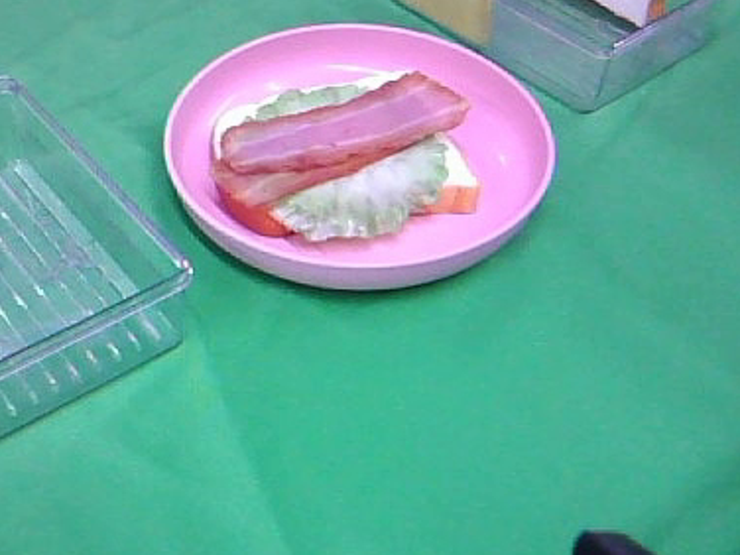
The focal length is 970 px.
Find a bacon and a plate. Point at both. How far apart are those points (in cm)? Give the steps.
Bacon: pixel (412, 107), depth ~ 53.2 cm
Plate: pixel (504, 136), depth ~ 55.2 cm
Gap in the image plane ~ 5.6 cm
Depth gap = 55.2 - 53.2 = 2.0 cm
Straight-line distance = sqrt(gap in the image plane**2 + depth gap**2) = sqrt(5.6**2 + 2.0**2) = 5.9 cm
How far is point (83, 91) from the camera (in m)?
0.61
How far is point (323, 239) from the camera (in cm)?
49.7
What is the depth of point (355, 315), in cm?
48.3
